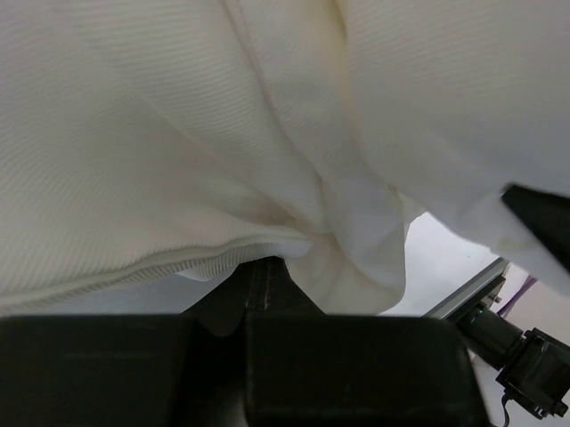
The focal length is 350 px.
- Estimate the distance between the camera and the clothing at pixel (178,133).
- 0.107 meters.
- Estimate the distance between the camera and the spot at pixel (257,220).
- 0.133 meters.
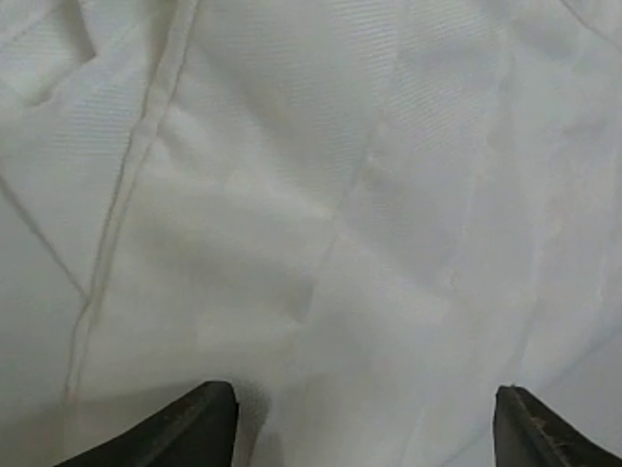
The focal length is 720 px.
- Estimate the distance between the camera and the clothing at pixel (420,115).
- 0.183 meters.
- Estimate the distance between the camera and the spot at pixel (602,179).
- 0.247 meters.
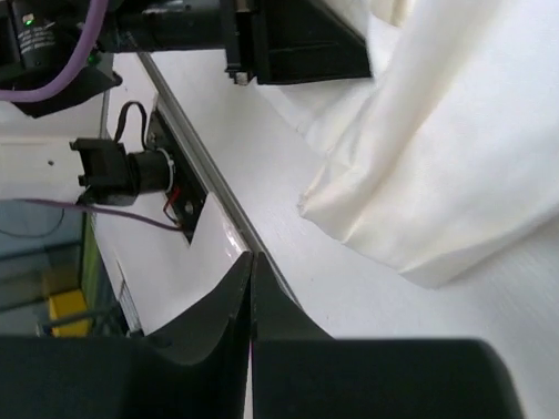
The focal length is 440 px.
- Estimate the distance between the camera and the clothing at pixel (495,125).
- 0.229 meters.
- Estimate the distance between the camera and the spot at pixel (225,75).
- 0.492 meters.
